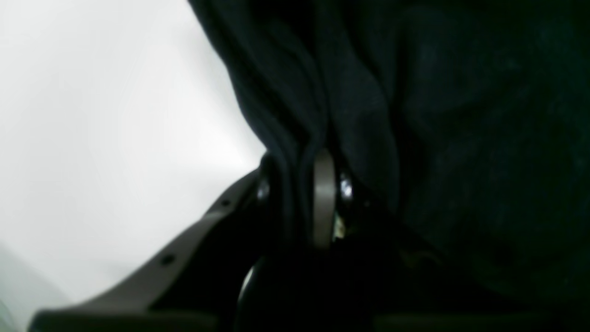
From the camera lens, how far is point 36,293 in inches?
9.29

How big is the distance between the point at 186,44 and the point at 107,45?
4.7 centimetres

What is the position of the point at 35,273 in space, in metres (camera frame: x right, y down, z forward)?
(-0.242, 0.095, 0.223)

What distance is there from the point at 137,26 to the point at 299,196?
0.113 m

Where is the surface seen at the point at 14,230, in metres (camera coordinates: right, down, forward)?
(-0.242, 0.052, 0.207)

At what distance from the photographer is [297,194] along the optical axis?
0.310 ft

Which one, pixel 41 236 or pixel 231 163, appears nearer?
pixel 231 163

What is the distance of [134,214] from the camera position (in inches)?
6.46

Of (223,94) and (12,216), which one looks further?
(12,216)

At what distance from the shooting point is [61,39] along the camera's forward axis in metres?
0.131

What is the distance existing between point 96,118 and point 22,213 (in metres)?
0.131

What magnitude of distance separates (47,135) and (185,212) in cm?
10.4

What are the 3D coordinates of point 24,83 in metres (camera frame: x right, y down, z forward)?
(-0.167, -0.052, 0.148)

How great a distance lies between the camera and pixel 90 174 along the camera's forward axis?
0.161m

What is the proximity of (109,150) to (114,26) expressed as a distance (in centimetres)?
6.9

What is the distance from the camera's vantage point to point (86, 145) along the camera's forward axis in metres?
0.153

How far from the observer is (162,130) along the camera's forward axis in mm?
135

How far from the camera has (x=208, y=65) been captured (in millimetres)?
117

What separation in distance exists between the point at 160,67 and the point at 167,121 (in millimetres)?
27

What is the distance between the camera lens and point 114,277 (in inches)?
7.68

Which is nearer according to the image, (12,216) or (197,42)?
(197,42)
